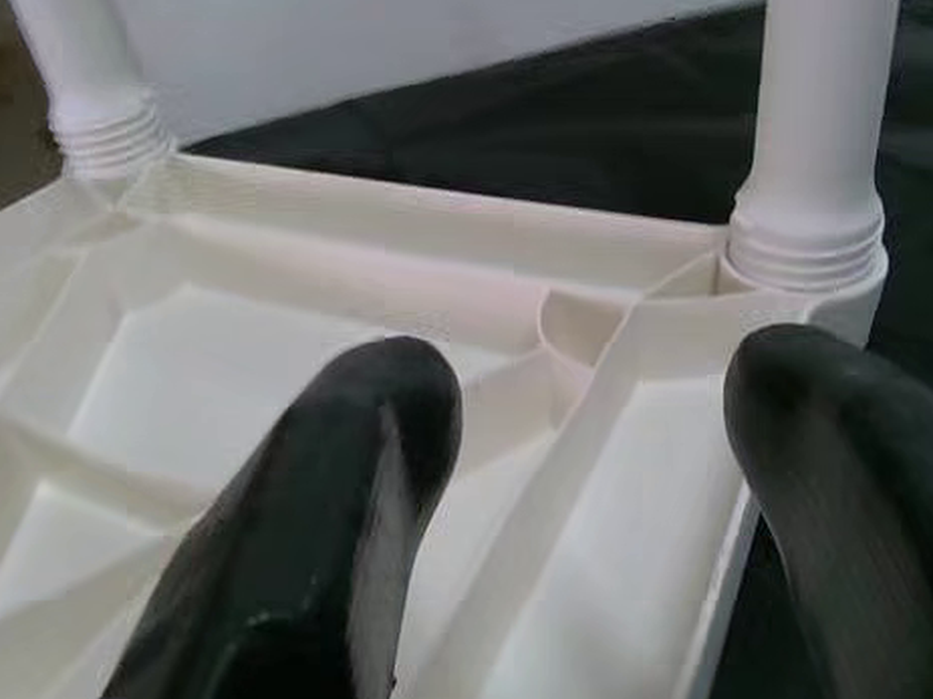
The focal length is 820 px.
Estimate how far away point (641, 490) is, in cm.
20.8
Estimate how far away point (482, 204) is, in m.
0.27
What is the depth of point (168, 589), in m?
0.07
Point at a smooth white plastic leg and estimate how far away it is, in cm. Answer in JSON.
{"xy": [807, 214], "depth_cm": 22.4}
